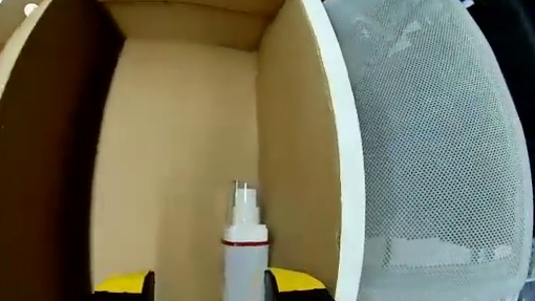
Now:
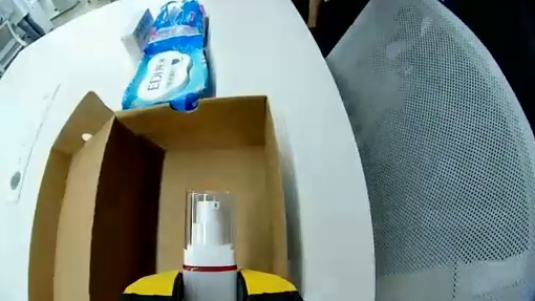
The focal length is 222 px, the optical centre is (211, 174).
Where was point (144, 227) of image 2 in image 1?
[79, 134]
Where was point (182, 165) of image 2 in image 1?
[146, 60]
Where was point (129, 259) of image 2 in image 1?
[50, 180]
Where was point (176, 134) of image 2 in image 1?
[153, 11]
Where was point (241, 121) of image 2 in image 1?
[248, 10]
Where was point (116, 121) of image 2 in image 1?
out of view
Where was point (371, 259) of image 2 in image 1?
[361, 214]
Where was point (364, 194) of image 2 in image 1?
[357, 140]
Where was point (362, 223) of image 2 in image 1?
[355, 171]
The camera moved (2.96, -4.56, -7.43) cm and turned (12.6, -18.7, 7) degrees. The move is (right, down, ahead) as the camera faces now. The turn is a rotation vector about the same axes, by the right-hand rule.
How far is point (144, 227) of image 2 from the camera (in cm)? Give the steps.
In image 1: (79, 134)
Lens distortion: too large to triangulate
Depth ≈ 23.8 cm
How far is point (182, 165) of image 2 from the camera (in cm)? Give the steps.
In image 1: (146, 60)
Lens distortion: too large to triangulate
Depth ≈ 27.0 cm
